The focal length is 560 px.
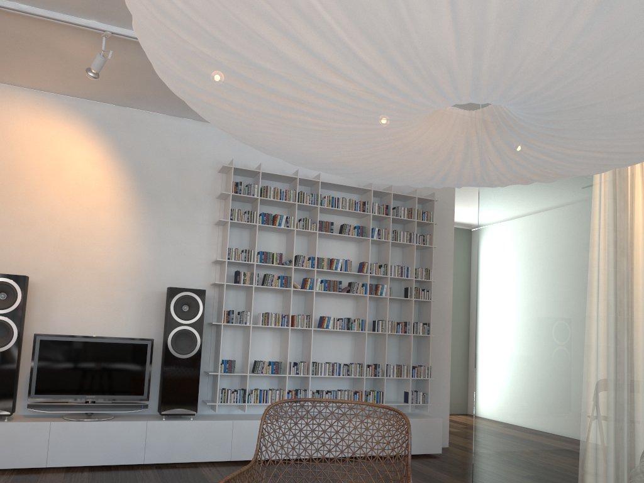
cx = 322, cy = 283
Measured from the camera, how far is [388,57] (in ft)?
2.99

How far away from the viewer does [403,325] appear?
5111 millimetres

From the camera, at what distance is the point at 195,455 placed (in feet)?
13.8

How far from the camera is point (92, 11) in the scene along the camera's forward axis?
10.4 ft

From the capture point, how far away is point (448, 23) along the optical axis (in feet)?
2.69

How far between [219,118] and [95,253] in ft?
11.2

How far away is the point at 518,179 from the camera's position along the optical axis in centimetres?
153

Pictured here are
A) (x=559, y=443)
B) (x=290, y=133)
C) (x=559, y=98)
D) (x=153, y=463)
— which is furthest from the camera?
(x=153, y=463)

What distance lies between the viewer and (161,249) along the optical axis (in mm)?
4557

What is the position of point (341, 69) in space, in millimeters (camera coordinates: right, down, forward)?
(33, -367, 954)

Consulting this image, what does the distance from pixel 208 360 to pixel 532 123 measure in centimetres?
384

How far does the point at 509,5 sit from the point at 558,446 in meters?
2.09

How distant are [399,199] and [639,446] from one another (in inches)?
143

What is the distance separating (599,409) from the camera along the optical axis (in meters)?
2.22

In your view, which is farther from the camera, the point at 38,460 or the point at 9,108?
the point at 9,108

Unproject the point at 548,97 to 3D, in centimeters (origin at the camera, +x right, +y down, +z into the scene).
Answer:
(41, -34, 101)

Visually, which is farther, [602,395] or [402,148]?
[602,395]

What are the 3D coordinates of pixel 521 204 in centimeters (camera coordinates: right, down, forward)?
(98, -39, 274)

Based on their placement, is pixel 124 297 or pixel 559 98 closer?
pixel 559 98

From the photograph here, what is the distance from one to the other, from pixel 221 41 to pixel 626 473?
2.07m

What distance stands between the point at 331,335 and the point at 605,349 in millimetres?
3041

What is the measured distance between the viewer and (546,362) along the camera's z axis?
2.50 m

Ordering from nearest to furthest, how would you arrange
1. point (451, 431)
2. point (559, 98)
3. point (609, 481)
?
point (559, 98) → point (609, 481) → point (451, 431)
